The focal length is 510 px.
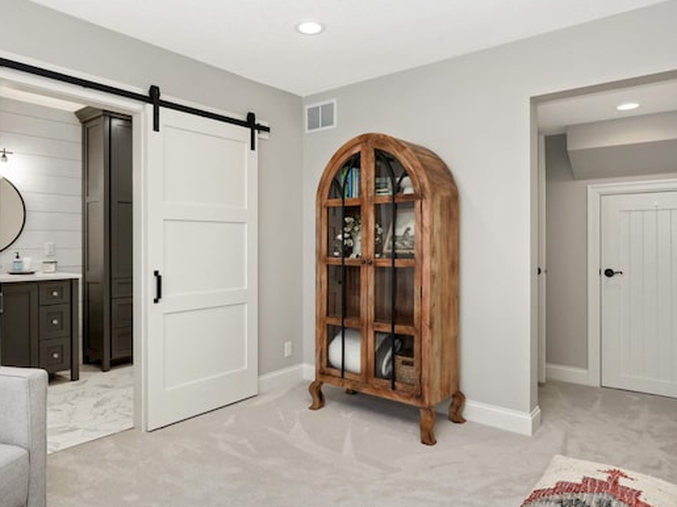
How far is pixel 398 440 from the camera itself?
3.03 meters

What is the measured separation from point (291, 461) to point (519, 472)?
1.19m

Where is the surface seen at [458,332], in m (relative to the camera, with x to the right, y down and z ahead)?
(0.79, 0.53, 3.37)

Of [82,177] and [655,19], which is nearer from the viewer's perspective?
[655,19]

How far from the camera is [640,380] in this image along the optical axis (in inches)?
161

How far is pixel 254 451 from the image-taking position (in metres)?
2.85

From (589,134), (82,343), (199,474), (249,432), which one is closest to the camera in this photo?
(199,474)

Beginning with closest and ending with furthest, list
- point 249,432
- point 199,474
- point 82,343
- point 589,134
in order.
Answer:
point 199,474
point 249,432
point 589,134
point 82,343

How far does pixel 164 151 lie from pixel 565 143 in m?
3.30

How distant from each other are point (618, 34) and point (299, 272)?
8.98 ft

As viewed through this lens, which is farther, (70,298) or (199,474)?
(70,298)

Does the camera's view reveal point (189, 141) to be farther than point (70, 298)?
No

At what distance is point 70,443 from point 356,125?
2883mm

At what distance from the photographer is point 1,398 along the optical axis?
1898 millimetres

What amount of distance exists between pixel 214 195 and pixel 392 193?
125cm

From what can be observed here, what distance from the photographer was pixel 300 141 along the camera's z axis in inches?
167

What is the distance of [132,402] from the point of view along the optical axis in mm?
3762

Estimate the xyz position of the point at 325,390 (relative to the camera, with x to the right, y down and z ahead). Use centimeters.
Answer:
(-11, 109, 401)

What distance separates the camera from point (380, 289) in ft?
10.6

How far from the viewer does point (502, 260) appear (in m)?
3.22

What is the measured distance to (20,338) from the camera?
391 centimetres

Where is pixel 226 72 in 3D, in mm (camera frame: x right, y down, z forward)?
(-805, -1301, 3617)

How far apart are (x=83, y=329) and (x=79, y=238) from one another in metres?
0.88
